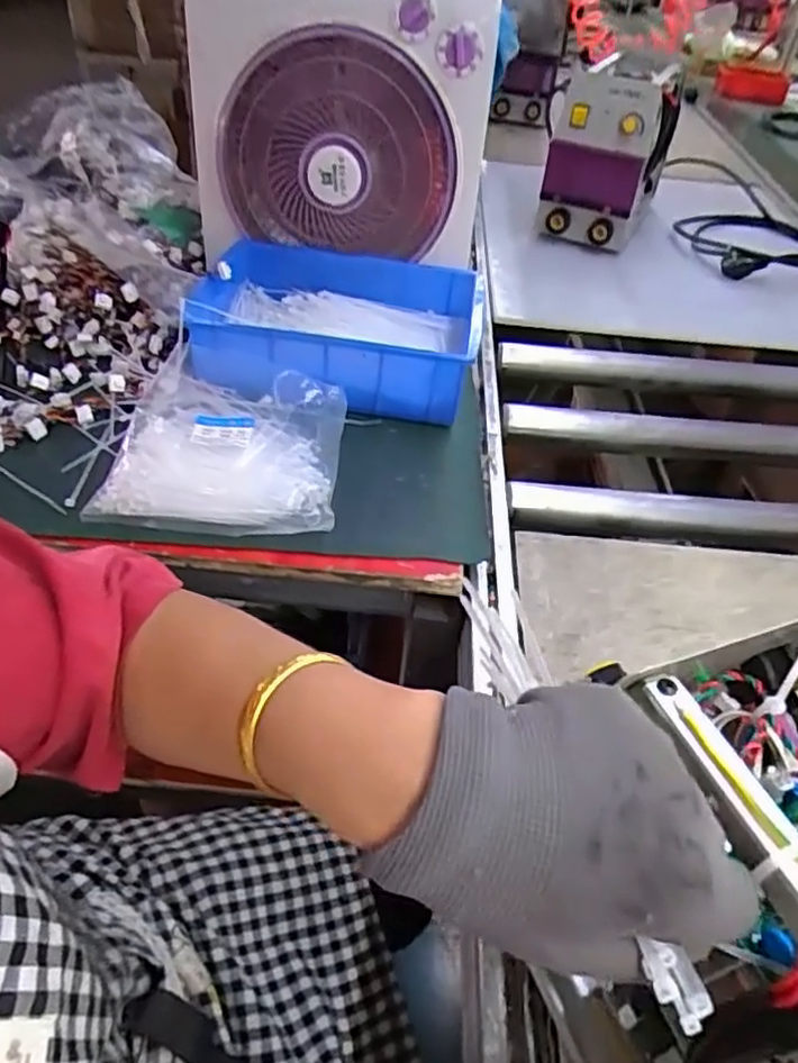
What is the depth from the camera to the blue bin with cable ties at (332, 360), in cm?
78.9
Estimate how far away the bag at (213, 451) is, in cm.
67.2
